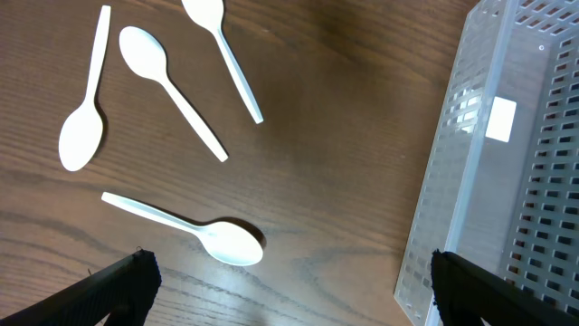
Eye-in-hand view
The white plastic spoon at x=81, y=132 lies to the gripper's left.
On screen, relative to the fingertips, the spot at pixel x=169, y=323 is lower.
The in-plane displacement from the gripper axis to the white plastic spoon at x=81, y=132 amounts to 8.0 inches left and 1.0 inches down.
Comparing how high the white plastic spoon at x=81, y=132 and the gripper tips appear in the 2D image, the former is higher.
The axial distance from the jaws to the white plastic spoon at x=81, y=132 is 7.7 inches.
